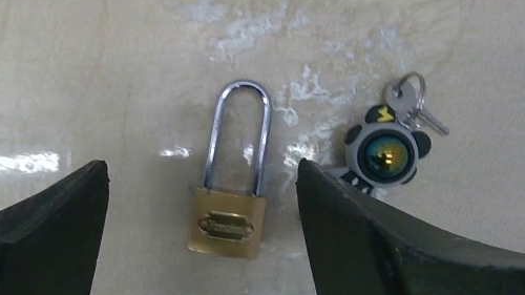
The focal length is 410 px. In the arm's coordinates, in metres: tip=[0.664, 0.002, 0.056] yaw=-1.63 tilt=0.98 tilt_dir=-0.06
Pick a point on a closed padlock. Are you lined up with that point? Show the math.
Closed padlock: at (226, 224)
Going straight down, the gripper lands at: (202, 168)
Offset right in the picture ≈ 0.009 m
Offset up in the picture ≈ -0.023 m
Picture right, in the arm's axes = (cos(yaw), sin(yaw)) = (cos(-1.63), sin(-1.63)) = (-0.059, -0.998)
Picture up, in the arm's axes = (-sin(yaw), cos(yaw)) = (0.998, -0.059)
Move = offset right × picture right + offset up × picture up = 0.009 × (-0.059, -0.998) + (-0.023) × (0.998, -0.059) = (-0.023, -0.008) m
New position = tip + move = (0.664, 0.002) + (-0.023, -0.008) = (0.641, -0.006) m
Distance to move = √((-0.023)² + (-0.008)²) = 0.024 m
Lined up (within 0.02 m)? 0.024 ≥ 0.02, so no
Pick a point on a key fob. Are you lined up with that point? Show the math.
Key fob: at (383, 153)
Going straight down, the gripper lands at: (202, 168)
Offset right in the picture ≈ 0.071 m
Offset up in the picture ≈ 0.005 m
Picture right, in the arm's axes = (cos(yaw), sin(yaw)) = (cos(-1.63), sin(-1.63)) = (-0.059, -0.998)
Picture up, in the arm's axes = (-sin(yaw), cos(yaw)) = (0.998, -0.059)
Move = offset right × picture right + offset up × picture up = 0.071 × (-0.059, -0.998) + 0.005 × (0.998, -0.059) = (0.001, -0.071) m
New position = tip + move = (0.664, 0.002) + (0.001, -0.071) = (0.665, -0.069) m
Distance to move = √(0.001² + (-0.071)²) = 0.071 m
Lined up (within 0.02 m)? 0.071 ≥ 0.02, so no
